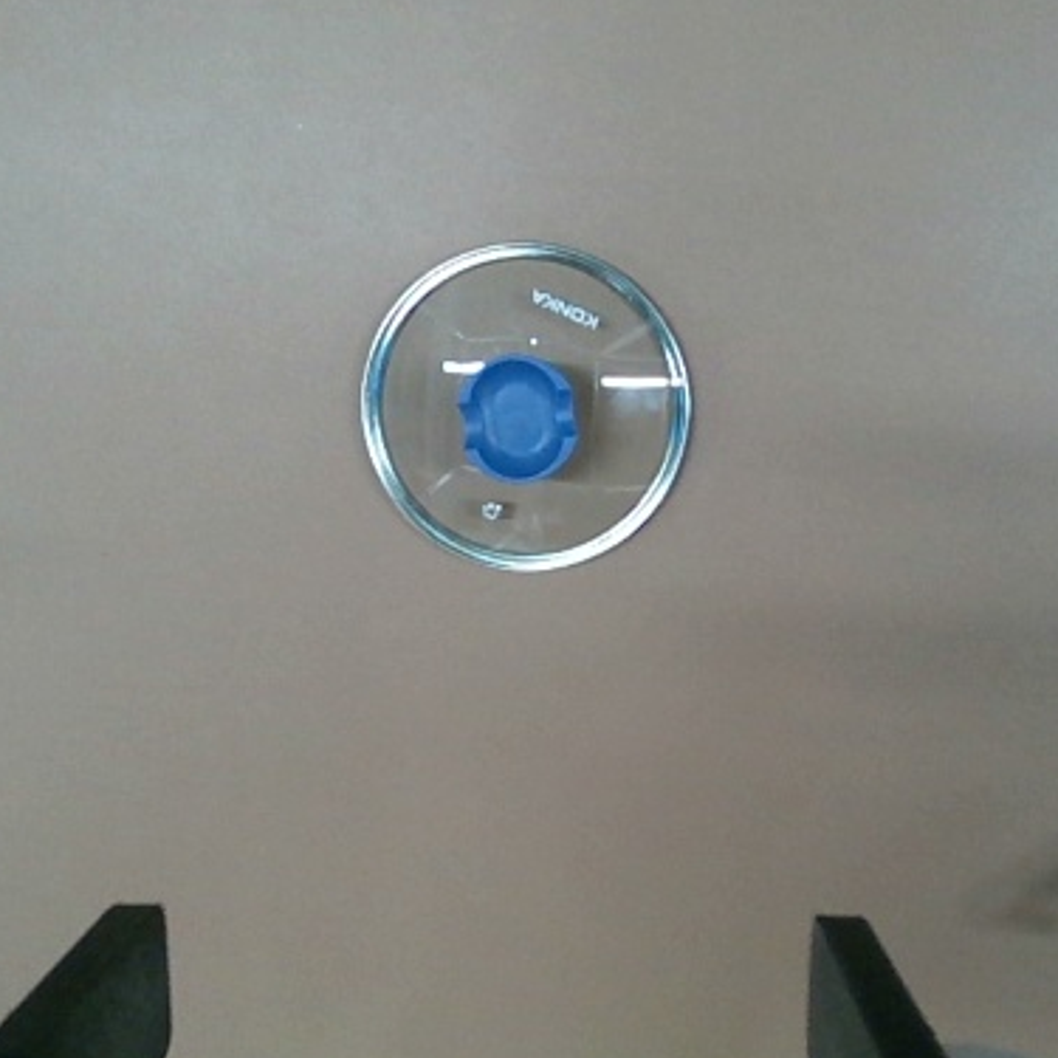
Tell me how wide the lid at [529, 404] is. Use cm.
17.3
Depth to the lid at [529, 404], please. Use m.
0.523
